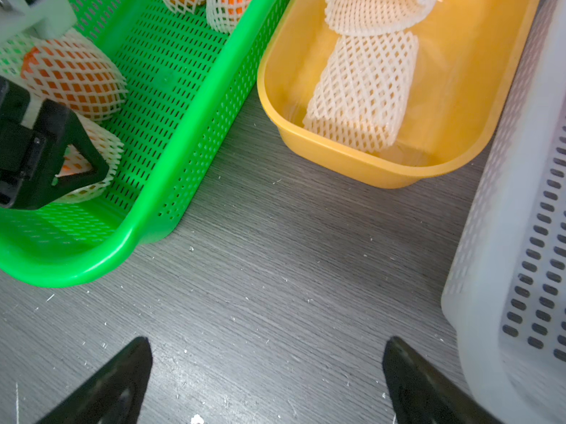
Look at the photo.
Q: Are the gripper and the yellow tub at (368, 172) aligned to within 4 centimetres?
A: no
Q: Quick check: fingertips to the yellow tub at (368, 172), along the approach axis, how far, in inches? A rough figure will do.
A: About 4 inches.
